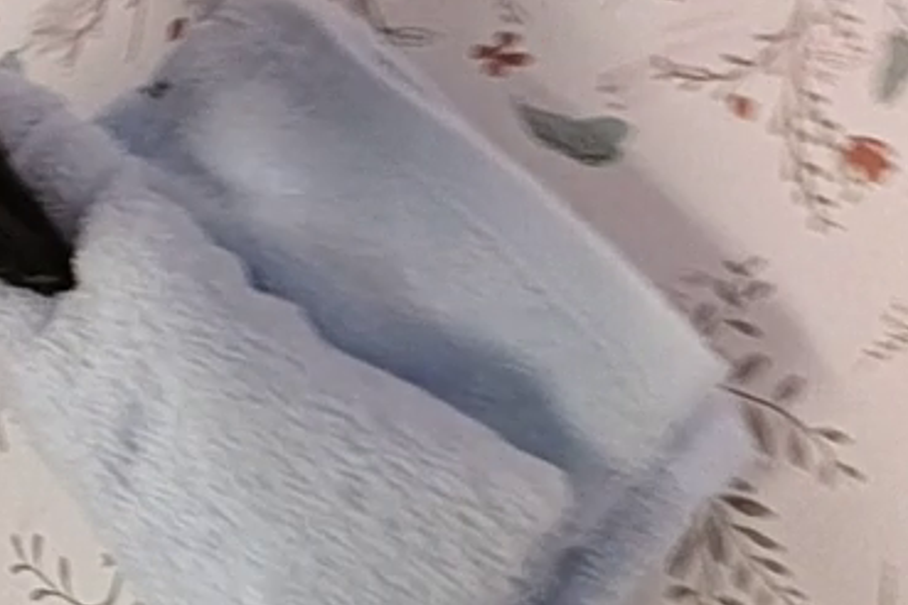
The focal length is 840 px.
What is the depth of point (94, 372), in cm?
14.5
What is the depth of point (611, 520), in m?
0.145
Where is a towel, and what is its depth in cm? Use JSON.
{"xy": [350, 468], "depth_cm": 12.9}
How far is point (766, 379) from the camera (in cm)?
16.1
